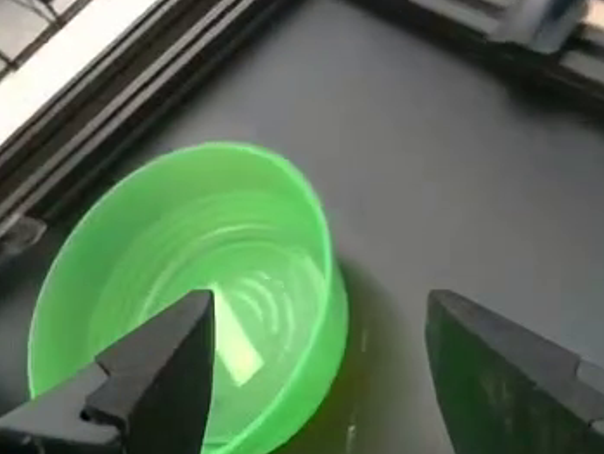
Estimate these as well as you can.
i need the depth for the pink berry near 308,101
no pink berry visible
How far does the point at 431,94 lie from the point of view of this shot?
244 mm
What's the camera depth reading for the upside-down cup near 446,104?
upside-down cup not found
What depth does the camera see the point at 554,162 at?
204 mm
